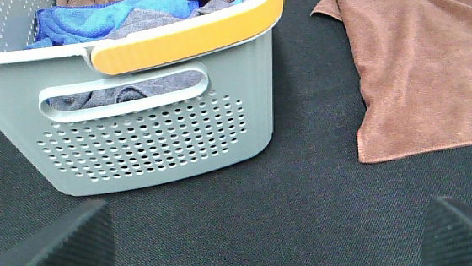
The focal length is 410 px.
The blue cloth at (109, 19), left of the hand or right of it?
Left.
Ignoring left-right and up-down, how far ahead of the fingers along the tool axis is the grey basket at (152, 138)?
23.1 centimetres.
For the grey basket at (152, 138), what's the left/right correction for the gripper?
Left by 9.6 centimetres.
How far past the fingertips, in the pointing direction, is the blue cloth at (109, 19)?
38.7 centimetres.
